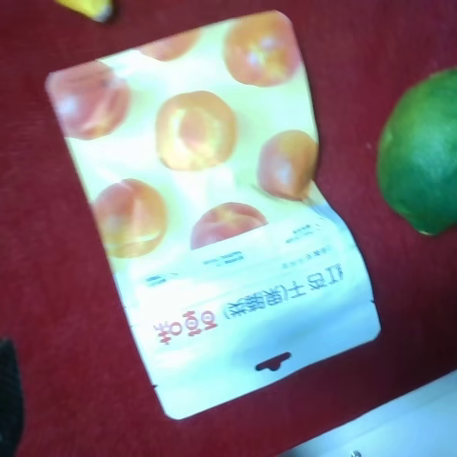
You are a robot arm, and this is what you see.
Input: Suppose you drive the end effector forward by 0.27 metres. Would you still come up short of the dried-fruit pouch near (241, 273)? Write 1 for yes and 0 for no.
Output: 0
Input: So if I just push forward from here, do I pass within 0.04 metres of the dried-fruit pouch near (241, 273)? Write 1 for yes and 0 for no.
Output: 0
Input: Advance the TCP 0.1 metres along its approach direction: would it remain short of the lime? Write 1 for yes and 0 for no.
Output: 1
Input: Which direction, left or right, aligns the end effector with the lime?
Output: right
